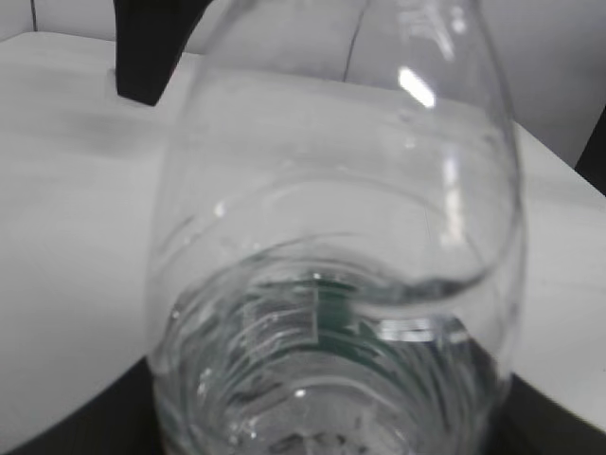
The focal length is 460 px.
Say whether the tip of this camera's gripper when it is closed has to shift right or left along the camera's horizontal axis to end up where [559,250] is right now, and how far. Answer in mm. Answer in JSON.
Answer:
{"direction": "right", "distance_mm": 175}

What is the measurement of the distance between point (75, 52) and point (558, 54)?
0.598m

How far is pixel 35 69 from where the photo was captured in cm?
48.1

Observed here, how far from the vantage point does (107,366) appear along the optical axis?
196 millimetres

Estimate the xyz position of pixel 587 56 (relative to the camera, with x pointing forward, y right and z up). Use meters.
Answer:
(0.608, 0.368, 0.201)

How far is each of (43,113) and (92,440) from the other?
0.395 meters

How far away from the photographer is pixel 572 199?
1.319 feet

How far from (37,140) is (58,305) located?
187mm

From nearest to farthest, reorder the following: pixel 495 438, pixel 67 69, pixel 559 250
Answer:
pixel 495 438 < pixel 559 250 < pixel 67 69

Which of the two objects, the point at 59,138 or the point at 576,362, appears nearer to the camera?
the point at 576,362

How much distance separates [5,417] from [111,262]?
0.095 metres

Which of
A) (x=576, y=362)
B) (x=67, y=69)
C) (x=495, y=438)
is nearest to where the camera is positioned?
(x=495, y=438)

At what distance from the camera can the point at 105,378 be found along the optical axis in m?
0.190

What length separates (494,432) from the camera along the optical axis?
7.7 cm

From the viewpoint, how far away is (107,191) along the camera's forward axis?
1.014 feet

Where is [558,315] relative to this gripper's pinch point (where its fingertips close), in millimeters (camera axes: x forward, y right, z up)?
(146, 141, -23)

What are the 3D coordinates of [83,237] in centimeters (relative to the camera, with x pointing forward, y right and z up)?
(26.4, -12.4, -1.4)

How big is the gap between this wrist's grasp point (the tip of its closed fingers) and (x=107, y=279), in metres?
0.157

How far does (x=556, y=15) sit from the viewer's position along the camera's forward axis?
58.0cm

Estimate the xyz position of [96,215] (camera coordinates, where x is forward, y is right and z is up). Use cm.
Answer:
(28.4, -12.5, -0.2)

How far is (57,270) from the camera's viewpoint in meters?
0.238

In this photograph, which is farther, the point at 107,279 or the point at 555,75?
the point at 555,75

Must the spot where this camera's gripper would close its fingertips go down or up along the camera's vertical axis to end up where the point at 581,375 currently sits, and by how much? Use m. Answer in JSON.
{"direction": "down", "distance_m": 0.044}

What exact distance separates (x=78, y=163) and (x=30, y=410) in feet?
0.663

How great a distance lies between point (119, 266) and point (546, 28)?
23.09 inches

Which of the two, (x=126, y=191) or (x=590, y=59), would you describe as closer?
(x=126, y=191)

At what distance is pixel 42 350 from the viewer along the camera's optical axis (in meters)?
0.197
